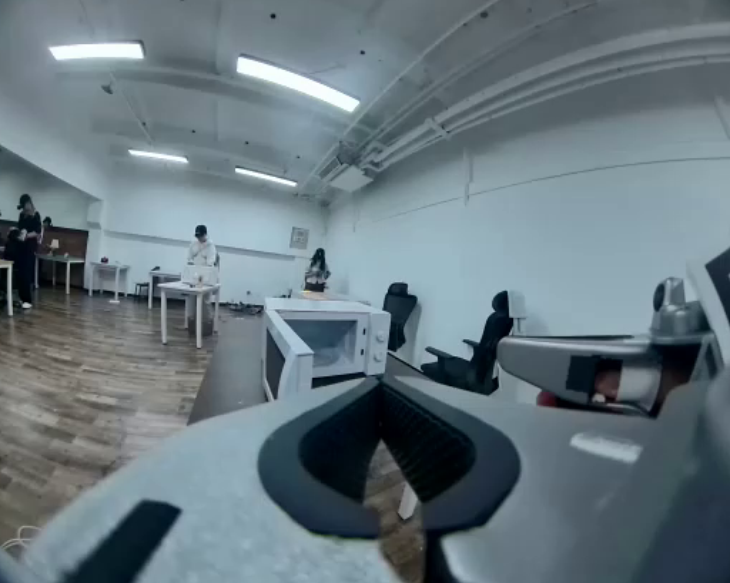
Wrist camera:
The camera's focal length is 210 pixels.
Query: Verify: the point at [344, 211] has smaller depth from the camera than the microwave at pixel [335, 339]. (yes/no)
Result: No
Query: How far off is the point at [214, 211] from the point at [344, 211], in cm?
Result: Estimated: 304.0 cm.
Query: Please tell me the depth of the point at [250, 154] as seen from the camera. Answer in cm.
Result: Its depth is about 350.5 cm.
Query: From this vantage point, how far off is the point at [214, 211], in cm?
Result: Roughly 419.1 cm.
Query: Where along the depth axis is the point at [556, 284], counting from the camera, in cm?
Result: I'd estimate 135.1 cm.
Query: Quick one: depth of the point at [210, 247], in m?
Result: It's about 3.139 m away.
